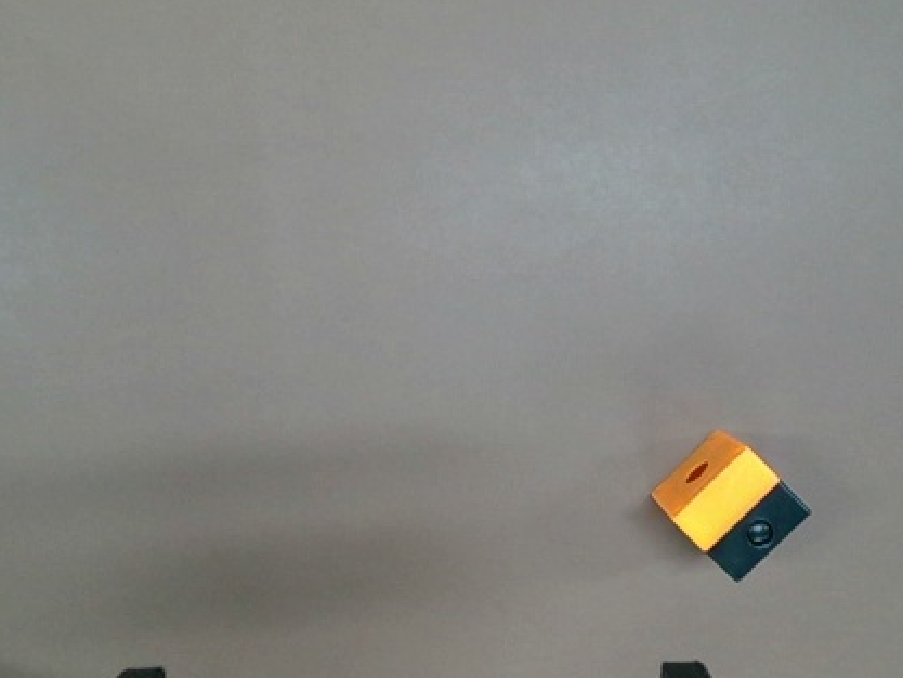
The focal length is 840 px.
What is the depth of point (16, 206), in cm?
62.3
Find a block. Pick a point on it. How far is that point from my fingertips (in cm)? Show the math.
Where the fingertips would meet: pixel (415, 676), depth ≈ 16.4 cm
Block: pixel (722, 497), depth ≈ 56.6 cm
Forward = object depth - fingertip depth = 56.6 - 16.4 = 40.2 cm
Right of the fingertips ≈ 18.1 cm
Down from the fingertips ≈ 2.5 cm
Distance = √(forward² + right² + down²) = √(40.2² + 18.1² + 2.5²) = 44.2 cm
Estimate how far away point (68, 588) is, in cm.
65.2
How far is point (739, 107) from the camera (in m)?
0.61
